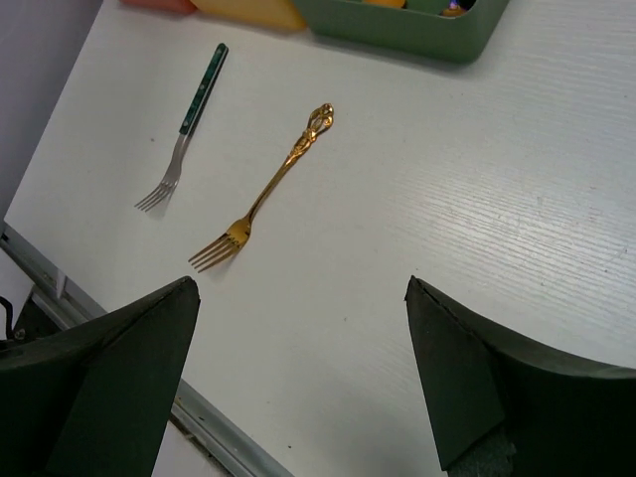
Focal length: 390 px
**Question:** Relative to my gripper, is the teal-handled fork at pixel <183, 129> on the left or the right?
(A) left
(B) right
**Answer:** A

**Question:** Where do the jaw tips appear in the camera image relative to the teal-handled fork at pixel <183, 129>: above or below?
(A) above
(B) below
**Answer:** B

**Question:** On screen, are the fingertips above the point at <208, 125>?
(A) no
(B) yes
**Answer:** A

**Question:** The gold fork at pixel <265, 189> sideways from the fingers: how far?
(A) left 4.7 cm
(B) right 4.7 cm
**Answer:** A

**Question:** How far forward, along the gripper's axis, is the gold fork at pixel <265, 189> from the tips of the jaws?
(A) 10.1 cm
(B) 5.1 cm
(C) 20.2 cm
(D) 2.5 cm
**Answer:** C

